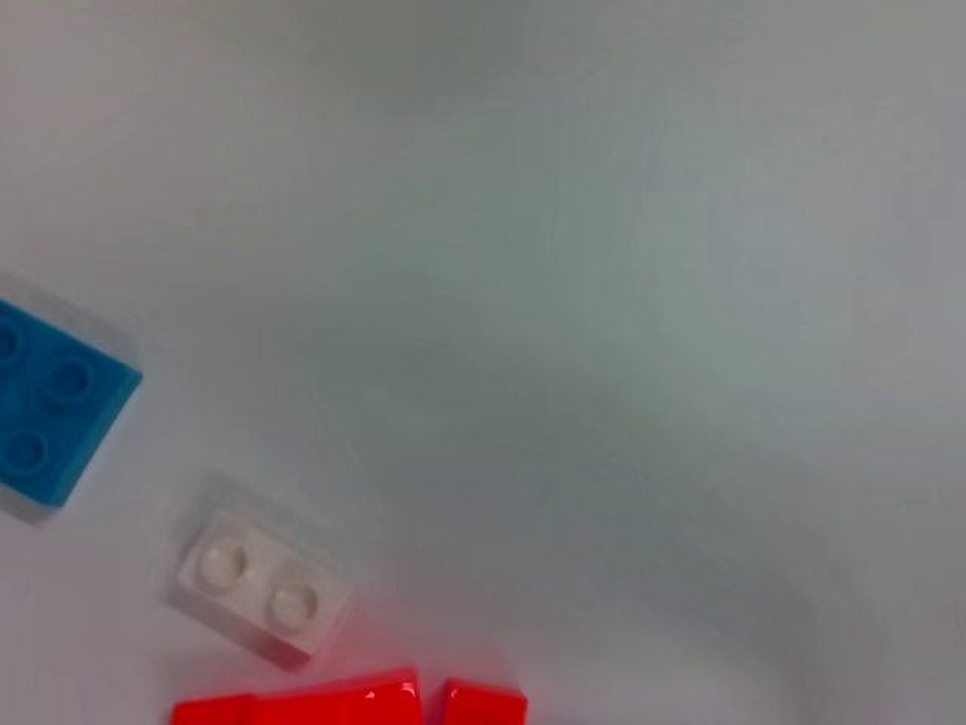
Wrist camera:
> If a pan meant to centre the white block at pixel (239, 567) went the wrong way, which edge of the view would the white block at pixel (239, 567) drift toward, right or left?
left
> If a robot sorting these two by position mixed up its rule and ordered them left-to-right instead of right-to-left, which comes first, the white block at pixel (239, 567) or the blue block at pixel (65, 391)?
the blue block
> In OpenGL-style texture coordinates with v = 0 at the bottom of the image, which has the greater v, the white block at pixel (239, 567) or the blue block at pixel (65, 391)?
the blue block
